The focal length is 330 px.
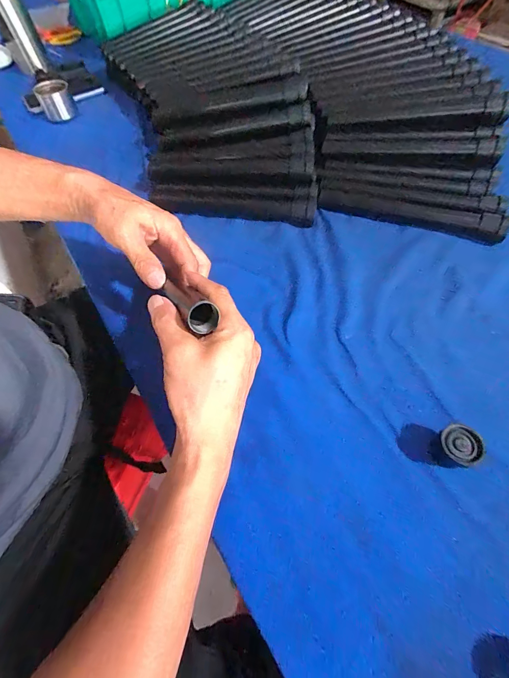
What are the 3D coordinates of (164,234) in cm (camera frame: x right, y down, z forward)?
(-8.8, -10.3, 32.1)

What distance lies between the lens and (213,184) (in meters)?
0.49

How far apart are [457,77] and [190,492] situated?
66.8 centimetres

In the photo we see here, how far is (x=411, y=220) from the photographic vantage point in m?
0.45

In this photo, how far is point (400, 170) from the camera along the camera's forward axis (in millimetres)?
481

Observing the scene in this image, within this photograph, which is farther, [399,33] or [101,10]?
[101,10]

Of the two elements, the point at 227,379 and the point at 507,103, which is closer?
the point at 227,379

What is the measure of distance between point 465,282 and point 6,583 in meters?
0.58

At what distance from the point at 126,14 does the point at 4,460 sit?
0.93m

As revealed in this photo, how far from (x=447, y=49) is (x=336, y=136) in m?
0.24

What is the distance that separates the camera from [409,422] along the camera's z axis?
0.32 m

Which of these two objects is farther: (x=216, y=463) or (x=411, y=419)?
(x=411, y=419)

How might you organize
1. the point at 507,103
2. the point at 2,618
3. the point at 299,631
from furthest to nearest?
the point at 507,103 → the point at 2,618 → the point at 299,631

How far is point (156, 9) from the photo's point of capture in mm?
744

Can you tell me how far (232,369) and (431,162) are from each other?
0.46 metres

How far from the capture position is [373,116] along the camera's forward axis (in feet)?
1.63

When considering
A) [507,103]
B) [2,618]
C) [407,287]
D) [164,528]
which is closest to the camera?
[164,528]

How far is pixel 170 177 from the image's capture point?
1.646 feet

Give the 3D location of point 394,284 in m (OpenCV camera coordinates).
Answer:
(0.176, -0.069, 0.410)

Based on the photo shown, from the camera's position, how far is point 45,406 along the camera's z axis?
34.7 cm

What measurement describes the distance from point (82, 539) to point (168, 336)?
26.1 centimetres

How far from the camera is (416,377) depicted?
13.63 inches

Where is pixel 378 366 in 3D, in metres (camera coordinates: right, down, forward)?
(0.134, 0.030, 0.354)
